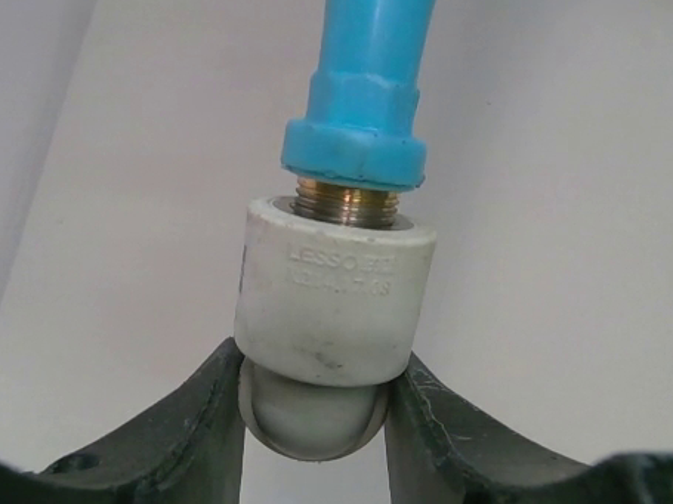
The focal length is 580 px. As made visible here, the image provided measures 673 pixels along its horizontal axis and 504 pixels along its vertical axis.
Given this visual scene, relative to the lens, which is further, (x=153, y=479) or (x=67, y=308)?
(x=67, y=308)

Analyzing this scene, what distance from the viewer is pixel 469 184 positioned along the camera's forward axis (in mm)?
388

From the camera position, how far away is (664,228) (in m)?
0.322

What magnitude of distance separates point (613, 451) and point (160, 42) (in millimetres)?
555

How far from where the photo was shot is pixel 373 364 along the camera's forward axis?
0.345ft

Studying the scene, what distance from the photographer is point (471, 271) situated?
0.373 metres

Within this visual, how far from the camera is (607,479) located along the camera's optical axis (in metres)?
0.038

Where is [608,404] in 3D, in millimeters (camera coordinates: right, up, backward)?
(149, -84, -313)

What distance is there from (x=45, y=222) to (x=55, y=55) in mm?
205

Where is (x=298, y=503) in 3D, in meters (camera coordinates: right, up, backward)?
(-0.027, -0.176, -0.393)

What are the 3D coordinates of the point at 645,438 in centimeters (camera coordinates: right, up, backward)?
(16.3, -9.9, -30.1)

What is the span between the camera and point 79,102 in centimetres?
66.1

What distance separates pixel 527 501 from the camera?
4.4 cm

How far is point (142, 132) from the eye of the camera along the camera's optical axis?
0.585 m

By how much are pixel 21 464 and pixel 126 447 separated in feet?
1.938

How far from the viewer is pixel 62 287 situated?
59.3 centimetres

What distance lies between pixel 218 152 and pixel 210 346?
174 millimetres

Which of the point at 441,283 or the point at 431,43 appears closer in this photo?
the point at 441,283

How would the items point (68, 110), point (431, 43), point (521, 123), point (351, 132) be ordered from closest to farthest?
1. point (351, 132)
2. point (521, 123)
3. point (431, 43)
4. point (68, 110)

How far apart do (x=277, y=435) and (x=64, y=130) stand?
65.4 centimetres

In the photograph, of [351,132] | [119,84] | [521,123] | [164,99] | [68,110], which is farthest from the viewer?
[68,110]

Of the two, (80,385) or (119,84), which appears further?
(119,84)

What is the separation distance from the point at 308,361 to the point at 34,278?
0.615 m
